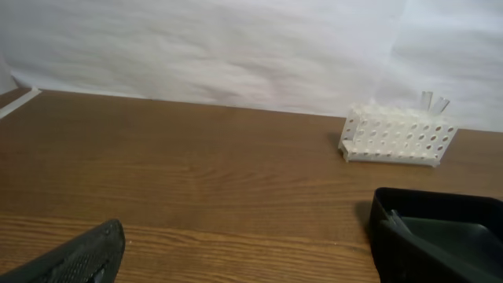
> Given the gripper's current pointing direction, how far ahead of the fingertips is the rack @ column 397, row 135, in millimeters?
around 352 millimeters
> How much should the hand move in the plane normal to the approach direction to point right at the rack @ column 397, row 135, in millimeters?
right by 245 millimeters, down by 116 millimeters
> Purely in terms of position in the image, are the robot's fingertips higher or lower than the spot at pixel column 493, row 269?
higher
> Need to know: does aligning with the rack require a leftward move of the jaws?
no
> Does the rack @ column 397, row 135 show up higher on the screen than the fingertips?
yes
